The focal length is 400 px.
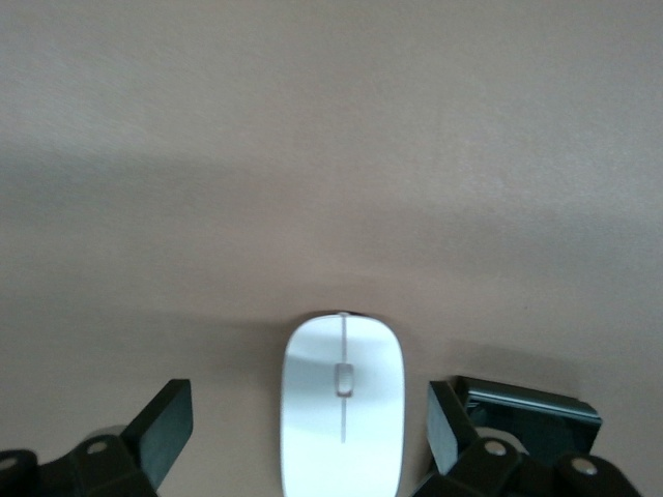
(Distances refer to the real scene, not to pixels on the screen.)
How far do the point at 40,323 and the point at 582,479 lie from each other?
224 mm

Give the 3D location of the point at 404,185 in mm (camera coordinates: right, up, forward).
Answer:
(32, 31, 185)

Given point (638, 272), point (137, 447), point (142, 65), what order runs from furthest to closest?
1. point (638, 272)
2. point (142, 65)
3. point (137, 447)

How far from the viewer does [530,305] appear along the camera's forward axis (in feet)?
0.652

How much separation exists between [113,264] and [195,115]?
0.080 metres

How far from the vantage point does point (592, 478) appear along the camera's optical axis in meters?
0.092

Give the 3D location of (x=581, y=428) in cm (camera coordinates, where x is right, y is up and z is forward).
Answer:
(12.4, -8.8, 20.0)

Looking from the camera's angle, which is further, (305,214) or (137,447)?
(305,214)

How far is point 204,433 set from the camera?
0.677 feet

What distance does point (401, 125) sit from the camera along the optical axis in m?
0.180

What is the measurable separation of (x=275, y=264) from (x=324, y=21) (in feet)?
0.359

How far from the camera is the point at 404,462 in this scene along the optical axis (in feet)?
0.703

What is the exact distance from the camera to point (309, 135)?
0.180m

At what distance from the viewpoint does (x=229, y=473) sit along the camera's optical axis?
211mm

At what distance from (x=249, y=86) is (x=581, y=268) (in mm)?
179

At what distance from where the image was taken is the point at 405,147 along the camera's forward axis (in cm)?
18.2

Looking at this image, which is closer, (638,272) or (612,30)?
(612,30)

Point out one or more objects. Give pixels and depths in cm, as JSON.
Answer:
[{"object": "small glossy white oval mouse", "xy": [343, 406], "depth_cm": 18.2}]
